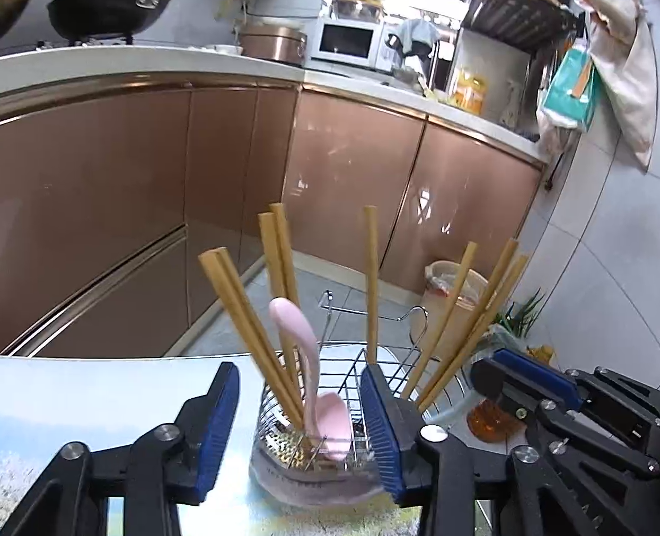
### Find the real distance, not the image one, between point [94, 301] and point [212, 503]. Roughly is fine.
42 centimeters.

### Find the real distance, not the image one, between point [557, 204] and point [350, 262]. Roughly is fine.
81 centimeters.

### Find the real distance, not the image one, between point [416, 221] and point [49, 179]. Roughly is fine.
109 centimeters.

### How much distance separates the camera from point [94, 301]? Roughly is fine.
45 centimeters.

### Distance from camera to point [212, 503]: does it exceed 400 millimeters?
No.

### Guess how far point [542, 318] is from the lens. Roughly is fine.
94 centimeters.

